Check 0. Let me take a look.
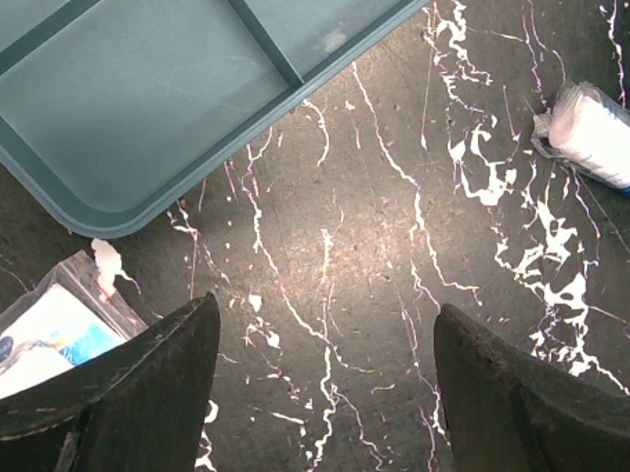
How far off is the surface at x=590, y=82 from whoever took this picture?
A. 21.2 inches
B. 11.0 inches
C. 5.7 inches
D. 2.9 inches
B
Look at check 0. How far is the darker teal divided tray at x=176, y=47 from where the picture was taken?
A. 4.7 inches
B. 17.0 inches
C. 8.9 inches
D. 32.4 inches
C
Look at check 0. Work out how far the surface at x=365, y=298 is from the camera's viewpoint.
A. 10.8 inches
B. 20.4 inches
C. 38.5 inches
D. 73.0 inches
A
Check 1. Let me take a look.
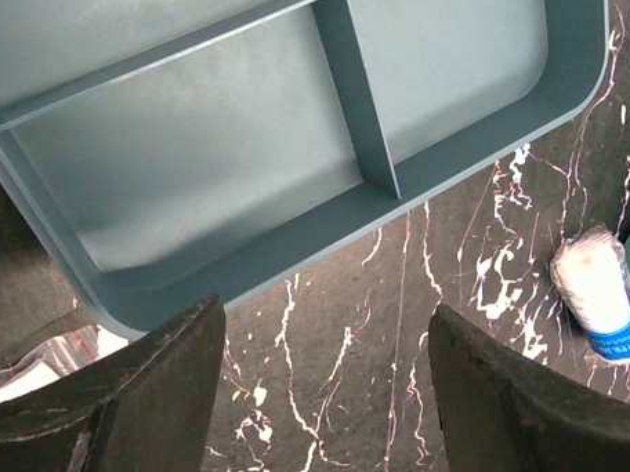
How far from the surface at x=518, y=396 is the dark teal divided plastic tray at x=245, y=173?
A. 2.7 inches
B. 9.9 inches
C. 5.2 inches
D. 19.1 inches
C
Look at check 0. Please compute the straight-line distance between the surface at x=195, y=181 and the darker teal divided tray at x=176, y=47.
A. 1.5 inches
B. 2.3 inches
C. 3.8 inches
B
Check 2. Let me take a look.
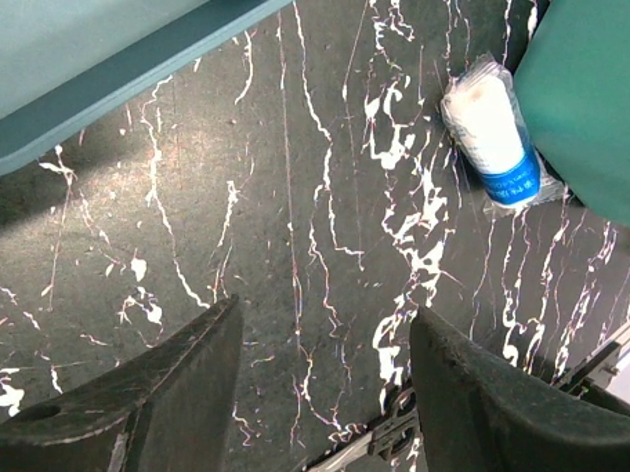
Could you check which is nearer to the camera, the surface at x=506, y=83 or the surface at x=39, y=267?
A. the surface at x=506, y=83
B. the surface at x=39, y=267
B
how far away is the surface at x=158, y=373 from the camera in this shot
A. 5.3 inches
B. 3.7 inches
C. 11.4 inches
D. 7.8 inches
B
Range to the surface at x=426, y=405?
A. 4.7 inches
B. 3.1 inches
A
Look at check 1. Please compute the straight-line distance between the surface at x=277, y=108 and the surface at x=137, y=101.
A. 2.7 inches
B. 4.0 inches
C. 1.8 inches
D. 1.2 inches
C
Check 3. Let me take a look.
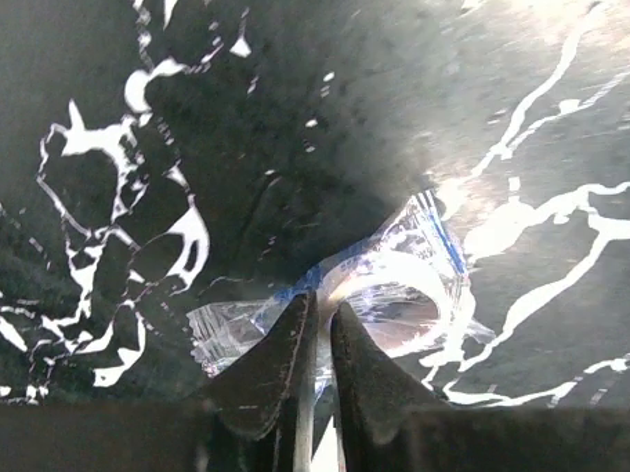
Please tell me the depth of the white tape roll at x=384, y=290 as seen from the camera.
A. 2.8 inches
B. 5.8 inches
B
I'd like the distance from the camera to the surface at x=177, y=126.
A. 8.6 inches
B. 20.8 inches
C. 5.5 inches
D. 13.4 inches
C
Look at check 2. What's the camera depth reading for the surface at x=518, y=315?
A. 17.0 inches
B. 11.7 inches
A
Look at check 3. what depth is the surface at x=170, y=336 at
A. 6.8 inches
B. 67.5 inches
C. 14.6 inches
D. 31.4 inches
A
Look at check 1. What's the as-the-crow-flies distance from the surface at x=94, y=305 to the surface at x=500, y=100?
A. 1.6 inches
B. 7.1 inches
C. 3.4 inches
B
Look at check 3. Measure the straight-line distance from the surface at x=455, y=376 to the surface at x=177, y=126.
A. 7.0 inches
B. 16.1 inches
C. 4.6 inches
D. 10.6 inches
C
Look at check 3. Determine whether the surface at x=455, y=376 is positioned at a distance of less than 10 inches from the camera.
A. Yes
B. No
A
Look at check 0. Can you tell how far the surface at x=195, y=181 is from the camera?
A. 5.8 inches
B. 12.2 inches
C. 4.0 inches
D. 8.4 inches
D
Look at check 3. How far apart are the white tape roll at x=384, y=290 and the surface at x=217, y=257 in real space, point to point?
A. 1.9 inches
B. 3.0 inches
A
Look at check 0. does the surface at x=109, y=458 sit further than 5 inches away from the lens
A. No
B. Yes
A
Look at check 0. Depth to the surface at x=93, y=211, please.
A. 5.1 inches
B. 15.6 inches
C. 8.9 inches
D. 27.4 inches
C
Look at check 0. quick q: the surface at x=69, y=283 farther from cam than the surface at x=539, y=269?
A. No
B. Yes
A
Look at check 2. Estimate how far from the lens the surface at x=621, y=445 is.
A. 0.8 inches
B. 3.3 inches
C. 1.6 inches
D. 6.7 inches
C
